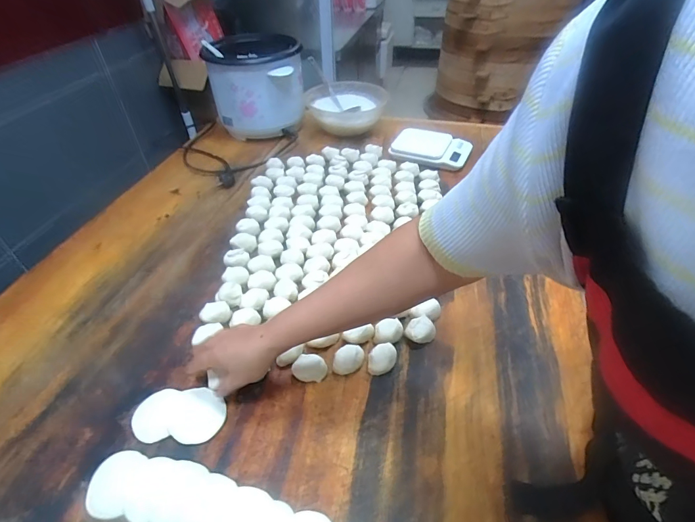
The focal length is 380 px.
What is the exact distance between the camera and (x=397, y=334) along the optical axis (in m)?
0.589

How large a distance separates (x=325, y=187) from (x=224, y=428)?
1.866 ft

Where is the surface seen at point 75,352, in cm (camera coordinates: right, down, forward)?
(-42.7, 14.4, 59.7)

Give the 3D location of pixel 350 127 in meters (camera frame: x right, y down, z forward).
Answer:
(0.009, -0.408, 1.159)

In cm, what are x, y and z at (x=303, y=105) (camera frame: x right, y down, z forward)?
(-14.0, -49.9, 121.9)

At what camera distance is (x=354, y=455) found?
0.470 metres

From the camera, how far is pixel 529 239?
26.0cm

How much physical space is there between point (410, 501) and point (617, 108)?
0.435 metres

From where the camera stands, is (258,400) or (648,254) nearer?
(648,254)

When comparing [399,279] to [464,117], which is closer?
[399,279]

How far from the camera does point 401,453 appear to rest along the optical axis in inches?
18.53

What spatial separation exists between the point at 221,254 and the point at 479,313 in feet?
1.633

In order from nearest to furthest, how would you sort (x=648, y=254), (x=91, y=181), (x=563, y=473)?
(x=648, y=254) → (x=563, y=473) → (x=91, y=181)

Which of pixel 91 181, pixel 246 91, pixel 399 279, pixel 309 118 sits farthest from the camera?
pixel 91 181

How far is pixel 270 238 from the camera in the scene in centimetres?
75.3

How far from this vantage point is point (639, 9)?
0.163 metres

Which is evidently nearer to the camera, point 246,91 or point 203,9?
point 246,91

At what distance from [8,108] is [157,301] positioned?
1172 mm

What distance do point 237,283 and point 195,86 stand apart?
4.613 ft

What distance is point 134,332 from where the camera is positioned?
626 mm

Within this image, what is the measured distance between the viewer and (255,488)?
434 millimetres

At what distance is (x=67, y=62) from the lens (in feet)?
4.139

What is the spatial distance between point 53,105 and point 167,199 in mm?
811
